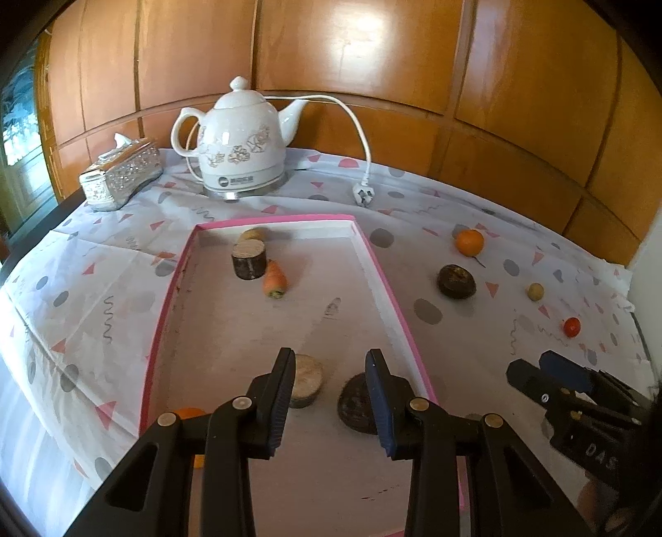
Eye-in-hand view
More than 83 mm between the camera and the dark round fruit at x=356, y=405? Write 1 for yes and 0 for no.
1

More than 200 mm between the camera and the pale round slice at x=306, y=382? Write 1 for yes and 0 for no.
0

More than 600 mm between the camera and the white kettle at x=242, y=143? Write 1 for yes and 0 for no.
0

More than 180 mm between the camera and the pink-rimmed tray at x=373, y=266? Write 1 for yes and 0 for no.
1

